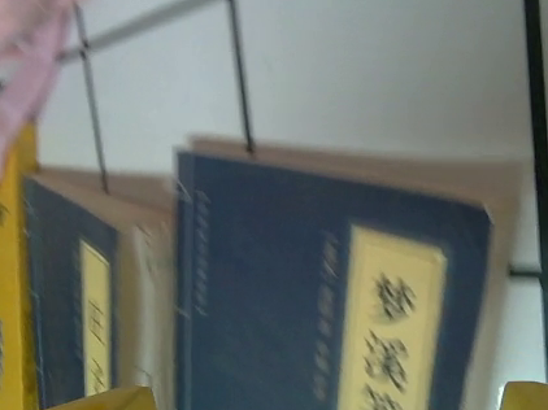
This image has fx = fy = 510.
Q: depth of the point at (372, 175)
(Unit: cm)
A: about 15.4 cm
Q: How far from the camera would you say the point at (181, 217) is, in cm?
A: about 21.0 cm
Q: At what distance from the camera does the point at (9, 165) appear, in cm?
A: about 29.6 cm
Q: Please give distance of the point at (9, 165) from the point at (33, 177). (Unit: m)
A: about 0.018 m
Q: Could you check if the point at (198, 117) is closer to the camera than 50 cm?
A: yep
